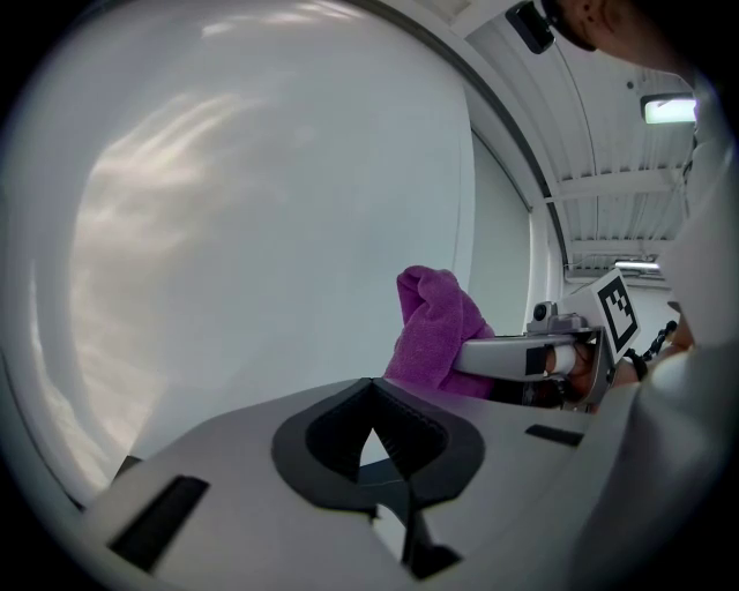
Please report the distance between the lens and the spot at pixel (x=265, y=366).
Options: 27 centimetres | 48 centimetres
27 centimetres
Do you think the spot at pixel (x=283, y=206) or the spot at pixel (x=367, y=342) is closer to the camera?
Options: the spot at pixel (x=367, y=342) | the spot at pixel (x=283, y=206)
the spot at pixel (x=283, y=206)
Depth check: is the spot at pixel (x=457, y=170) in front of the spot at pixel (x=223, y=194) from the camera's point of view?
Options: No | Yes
No
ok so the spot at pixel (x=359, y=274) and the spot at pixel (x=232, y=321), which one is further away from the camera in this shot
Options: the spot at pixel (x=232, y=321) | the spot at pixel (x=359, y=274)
the spot at pixel (x=359, y=274)
